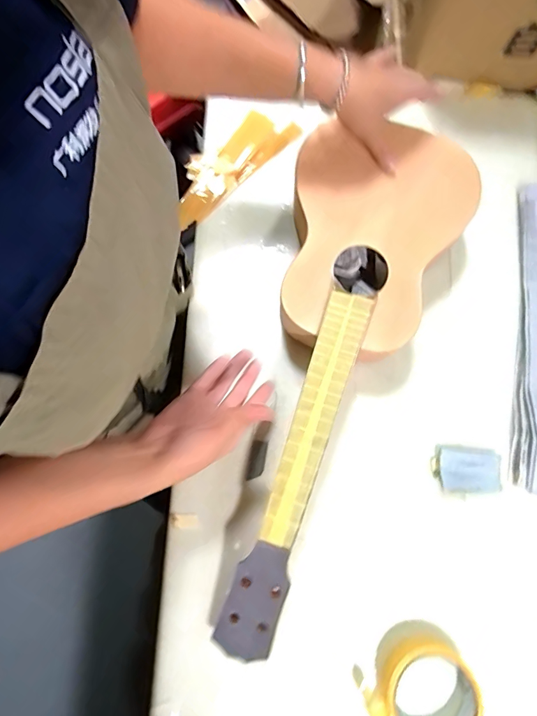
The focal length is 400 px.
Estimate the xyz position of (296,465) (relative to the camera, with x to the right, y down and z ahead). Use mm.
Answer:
(28, 106, 395)

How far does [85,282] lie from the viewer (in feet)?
0.649

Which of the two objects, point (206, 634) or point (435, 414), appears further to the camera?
point (435, 414)

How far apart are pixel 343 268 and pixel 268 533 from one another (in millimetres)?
295

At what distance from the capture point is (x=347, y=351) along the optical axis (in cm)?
41.4

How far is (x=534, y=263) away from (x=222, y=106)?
455 mm

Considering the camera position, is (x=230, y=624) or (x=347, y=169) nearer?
(x=230, y=624)

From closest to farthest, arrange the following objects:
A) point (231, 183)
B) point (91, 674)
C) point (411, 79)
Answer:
point (411, 79)
point (231, 183)
point (91, 674)

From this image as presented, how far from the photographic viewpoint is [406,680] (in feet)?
1.272

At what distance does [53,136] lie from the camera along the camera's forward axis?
0.175 meters

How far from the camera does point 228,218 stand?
20.85 inches

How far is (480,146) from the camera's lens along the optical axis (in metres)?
0.577

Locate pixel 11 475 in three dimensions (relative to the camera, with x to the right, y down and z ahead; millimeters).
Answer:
(-192, 88, 298)

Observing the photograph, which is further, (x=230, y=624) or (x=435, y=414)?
(x=435, y=414)

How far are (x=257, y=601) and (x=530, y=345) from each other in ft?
1.386

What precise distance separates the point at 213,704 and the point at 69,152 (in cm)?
50.0

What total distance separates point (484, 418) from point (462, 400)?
0.030m

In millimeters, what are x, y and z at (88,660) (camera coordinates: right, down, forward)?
(-769, 1294, 1689)

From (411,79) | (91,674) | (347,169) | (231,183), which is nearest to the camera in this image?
(411,79)

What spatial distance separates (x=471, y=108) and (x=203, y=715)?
828 millimetres

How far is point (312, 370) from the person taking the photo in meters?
0.413

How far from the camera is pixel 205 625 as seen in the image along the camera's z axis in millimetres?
417

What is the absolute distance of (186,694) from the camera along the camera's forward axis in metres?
0.404
